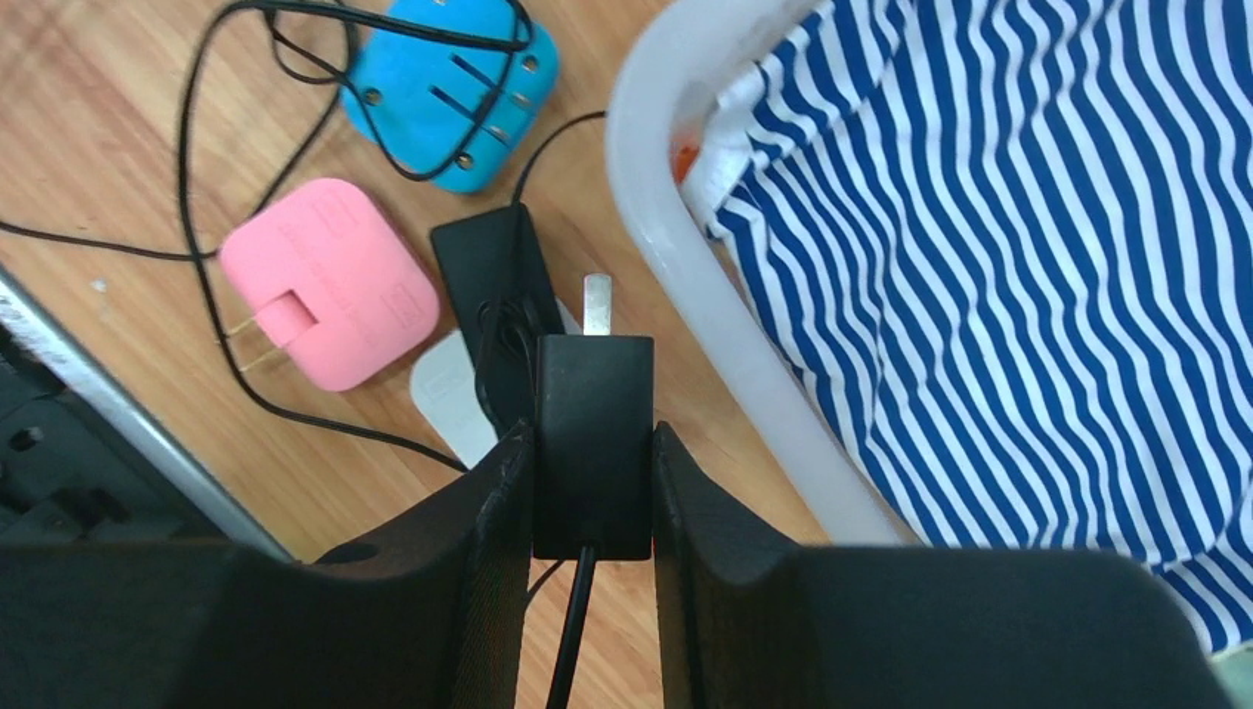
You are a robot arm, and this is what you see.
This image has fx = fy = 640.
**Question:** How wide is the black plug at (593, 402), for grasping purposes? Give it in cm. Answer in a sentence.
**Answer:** A gripper closing on the black plug at (593, 402) needs an opening of about 2.4cm.

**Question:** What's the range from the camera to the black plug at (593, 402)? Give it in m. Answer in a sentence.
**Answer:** The black plug at (593, 402) lies at roughly 0.136m from the camera.

